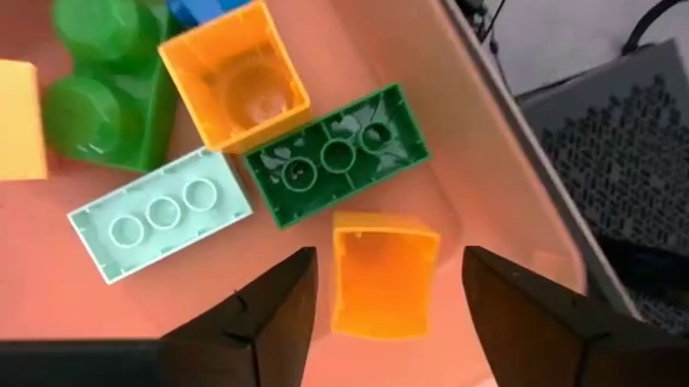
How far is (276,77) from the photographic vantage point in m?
0.149

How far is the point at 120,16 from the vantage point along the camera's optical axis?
0.120 m

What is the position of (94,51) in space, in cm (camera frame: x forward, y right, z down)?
(12.2, -7.9, -4.5)

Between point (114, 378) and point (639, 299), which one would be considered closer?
point (114, 378)

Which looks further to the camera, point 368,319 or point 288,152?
point 288,152

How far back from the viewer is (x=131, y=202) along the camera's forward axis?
14.8 centimetres

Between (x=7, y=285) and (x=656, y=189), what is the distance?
0.602 m

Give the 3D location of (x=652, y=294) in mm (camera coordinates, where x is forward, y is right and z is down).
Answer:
(181, 149, 49)

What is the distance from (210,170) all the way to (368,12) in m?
0.082

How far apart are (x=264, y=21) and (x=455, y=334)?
0.487 ft

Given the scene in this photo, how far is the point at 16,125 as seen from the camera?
0.104 m

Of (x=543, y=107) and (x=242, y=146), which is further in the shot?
(x=543, y=107)

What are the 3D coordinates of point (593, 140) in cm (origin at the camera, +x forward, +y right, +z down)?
(44.8, 29.7, -6.3)

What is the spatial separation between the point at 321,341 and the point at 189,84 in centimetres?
11.9

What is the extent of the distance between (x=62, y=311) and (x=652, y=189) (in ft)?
1.901

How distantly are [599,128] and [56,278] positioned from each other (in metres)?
0.525

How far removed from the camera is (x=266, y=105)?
15.5 cm

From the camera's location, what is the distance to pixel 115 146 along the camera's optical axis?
0.426 feet

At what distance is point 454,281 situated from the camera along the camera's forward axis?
0.170 meters

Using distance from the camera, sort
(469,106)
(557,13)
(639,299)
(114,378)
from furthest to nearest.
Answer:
(557,13)
(639,299)
(469,106)
(114,378)

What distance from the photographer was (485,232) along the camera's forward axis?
16.3cm

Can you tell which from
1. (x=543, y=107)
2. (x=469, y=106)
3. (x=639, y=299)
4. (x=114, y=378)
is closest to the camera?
(x=114, y=378)

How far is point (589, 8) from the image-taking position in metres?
0.993
